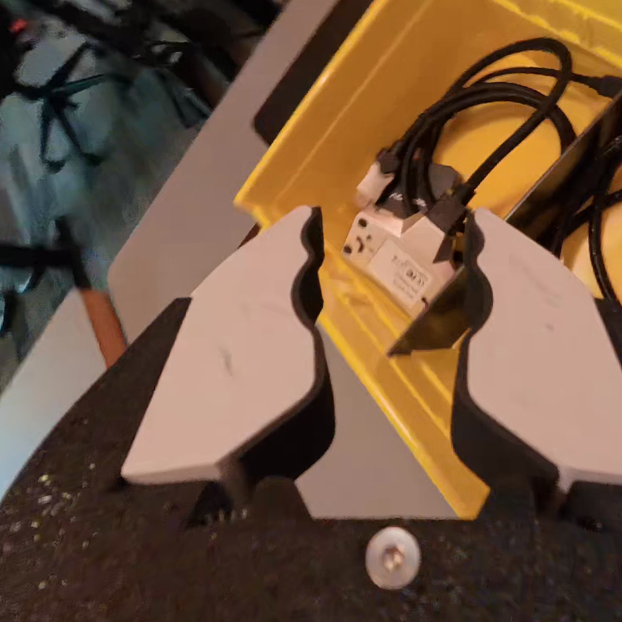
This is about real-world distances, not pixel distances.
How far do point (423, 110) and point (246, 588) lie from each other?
0.318 metres

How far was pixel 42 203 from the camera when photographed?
2.657m

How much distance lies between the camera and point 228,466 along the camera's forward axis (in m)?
0.069

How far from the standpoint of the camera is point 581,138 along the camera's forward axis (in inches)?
7.16

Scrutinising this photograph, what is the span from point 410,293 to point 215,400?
224 millimetres

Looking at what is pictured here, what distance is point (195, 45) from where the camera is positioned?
145.1 cm

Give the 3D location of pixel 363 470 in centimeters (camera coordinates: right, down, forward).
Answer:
(4.2, 11.3, 34.3)

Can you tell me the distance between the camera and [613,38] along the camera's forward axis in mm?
183

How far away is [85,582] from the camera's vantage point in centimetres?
6.1

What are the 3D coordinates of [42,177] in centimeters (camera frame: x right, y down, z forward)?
(-142.6, -76.4, 270.5)

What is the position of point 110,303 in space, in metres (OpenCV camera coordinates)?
(-0.231, -0.017, 0.600)

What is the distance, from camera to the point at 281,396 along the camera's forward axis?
76 millimetres

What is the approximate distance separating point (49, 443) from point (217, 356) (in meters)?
0.025

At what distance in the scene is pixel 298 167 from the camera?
30.0cm

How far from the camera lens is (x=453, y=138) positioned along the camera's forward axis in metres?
0.307
